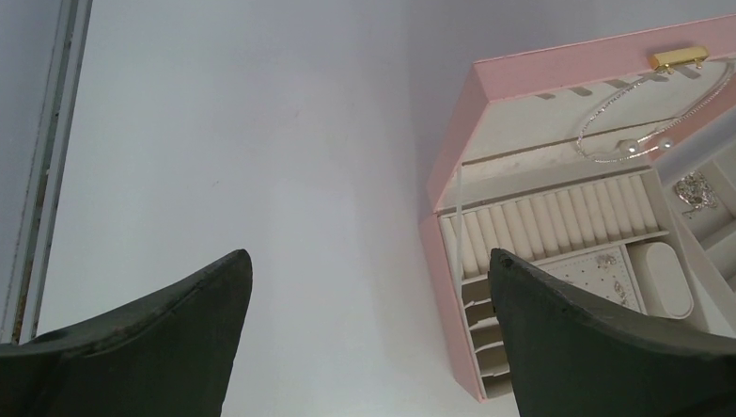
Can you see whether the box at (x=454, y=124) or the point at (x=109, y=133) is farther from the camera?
the point at (x=109, y=133)
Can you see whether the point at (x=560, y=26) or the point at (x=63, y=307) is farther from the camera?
the point at (x=560, y=26)
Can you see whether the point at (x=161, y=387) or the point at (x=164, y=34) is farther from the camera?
the point at (x=164, y=34)
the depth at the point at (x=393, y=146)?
45.8 centimeters
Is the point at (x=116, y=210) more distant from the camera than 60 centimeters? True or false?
false
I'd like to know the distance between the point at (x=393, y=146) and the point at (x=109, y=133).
30.9 centimeters
